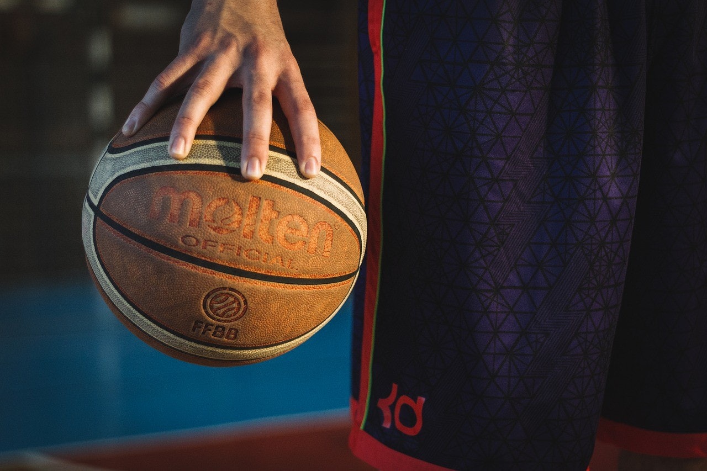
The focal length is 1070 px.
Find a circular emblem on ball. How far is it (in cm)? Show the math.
Pixel: (225, 305)
Opposite edges: (203, 303), (247, 306)
Apparent size = sqrt((247 - 203)^2 + (306 - 303)^2) = 44 px
Physical size: about 3.8 cm
Distance = focal length * physical size / apparent size = 1070 * 3.8 / 44 = 92.4 cm
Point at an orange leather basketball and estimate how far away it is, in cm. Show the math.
Pixel: (222, 239)
Opposite edges: (84, 220), (362, 258)
Apparent size = sqrt((362 - 84)^2 + (258 - 220)^2) = 281 px
Physical size: about 24.2 cm
Distance = focal length * physical size / apparent size = 1070 * 24.2 / 281 = 92.1 cm
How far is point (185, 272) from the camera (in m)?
0.910
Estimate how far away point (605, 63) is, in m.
0.954
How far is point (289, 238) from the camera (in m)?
0.919
